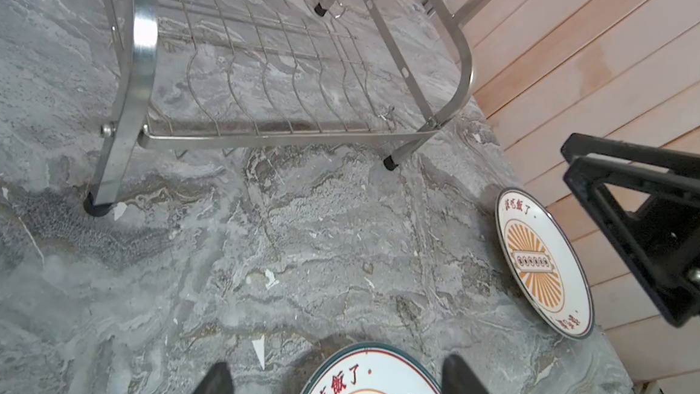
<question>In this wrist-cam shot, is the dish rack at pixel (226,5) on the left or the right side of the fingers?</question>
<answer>Confirmed: left.</answer>
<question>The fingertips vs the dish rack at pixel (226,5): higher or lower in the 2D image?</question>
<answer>In the 2D image, the fingertips appear lower than the dish rack at pixel (226,5).</answer>
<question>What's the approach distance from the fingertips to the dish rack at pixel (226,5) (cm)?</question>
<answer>That'd be 39.6 centimetres.</answer>
